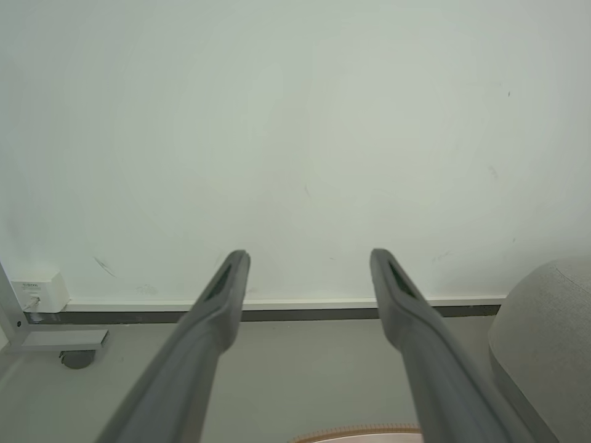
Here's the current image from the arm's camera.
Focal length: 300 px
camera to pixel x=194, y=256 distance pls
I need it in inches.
Depth: 28 in.
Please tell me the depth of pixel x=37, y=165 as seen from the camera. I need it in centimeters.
60 cm.
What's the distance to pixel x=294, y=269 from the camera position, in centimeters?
Roughly 74 cm.
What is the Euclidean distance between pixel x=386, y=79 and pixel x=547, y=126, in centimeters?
Around 39 cm.
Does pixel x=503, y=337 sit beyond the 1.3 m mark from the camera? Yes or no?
No.
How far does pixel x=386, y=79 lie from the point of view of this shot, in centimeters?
It's 58 cm away.
